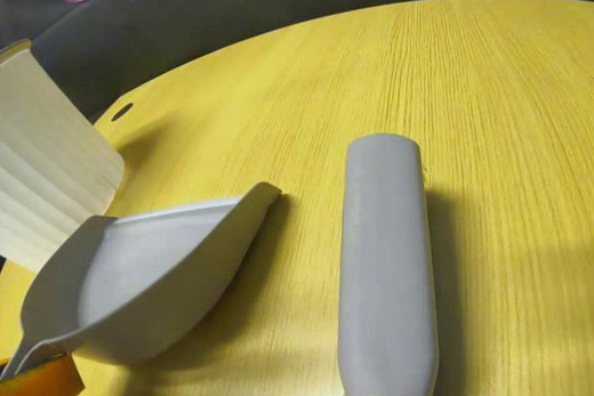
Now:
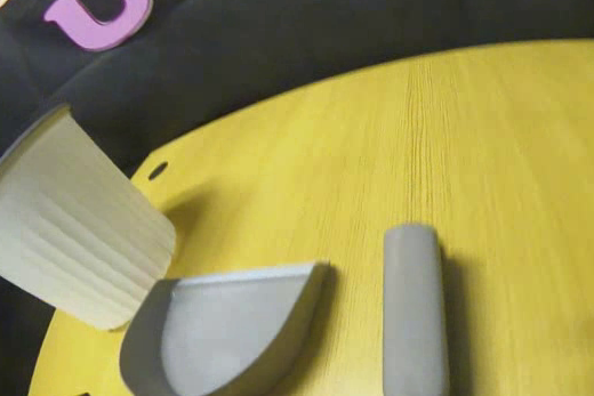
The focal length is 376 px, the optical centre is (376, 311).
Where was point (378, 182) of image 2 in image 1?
[349, 105]
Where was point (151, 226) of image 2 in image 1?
[97, 160]
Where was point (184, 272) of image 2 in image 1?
[125, 208]
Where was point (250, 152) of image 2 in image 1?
[215, 87]
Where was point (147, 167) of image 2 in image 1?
[114, 109]
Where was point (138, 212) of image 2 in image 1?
[83, 143]
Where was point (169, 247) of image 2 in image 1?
[114, 181]
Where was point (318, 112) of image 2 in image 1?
[293, 47]
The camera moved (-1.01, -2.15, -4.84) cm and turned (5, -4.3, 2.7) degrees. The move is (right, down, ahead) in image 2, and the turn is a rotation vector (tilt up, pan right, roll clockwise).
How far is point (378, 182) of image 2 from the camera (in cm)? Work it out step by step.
Same point in image 1: (349, 105)
Lens distortion: too large to triangulate
Estimated depth ≈ 28.3 cm
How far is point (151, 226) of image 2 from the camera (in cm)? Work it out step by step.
Same point in image 1: (97, 160)
Lens distortion: too large to triangulate
Estimated depth ≈ 29.3 cm
